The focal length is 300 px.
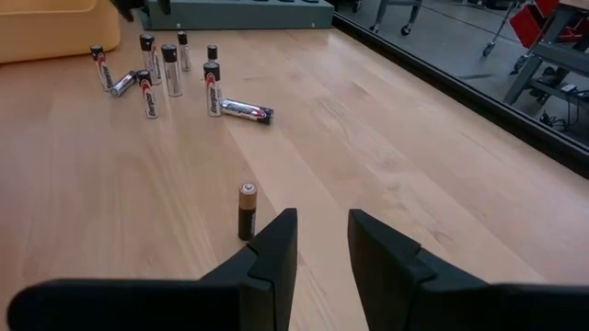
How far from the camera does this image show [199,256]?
6.88 inches

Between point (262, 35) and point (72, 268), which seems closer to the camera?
point (72, 268)

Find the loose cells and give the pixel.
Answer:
[152,74]

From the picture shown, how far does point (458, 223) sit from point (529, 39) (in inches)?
149.13

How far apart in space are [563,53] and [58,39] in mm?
2802

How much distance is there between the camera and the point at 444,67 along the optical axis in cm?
300.9

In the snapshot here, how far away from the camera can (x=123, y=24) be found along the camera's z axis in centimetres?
45.4

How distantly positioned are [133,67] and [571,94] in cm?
286.0

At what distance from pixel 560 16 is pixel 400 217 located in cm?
272.9

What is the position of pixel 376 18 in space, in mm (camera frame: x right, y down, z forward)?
(915, -1696, 3397)

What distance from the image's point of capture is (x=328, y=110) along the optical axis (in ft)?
1.076

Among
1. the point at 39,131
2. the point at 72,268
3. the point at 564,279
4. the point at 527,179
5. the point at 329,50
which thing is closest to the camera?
the point at 72,268

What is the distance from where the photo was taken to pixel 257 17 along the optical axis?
0.499 metres

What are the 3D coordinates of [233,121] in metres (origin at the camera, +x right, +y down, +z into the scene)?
(-0.061, -0.044, 0.287)

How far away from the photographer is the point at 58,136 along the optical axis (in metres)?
0.239

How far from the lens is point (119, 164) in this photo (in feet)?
0.737

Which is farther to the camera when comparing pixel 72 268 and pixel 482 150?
pixel 482 150

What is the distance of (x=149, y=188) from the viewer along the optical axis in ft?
0.688

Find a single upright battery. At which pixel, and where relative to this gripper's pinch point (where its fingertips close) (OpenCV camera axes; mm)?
(247, 211), offset (-39, 6, 61)
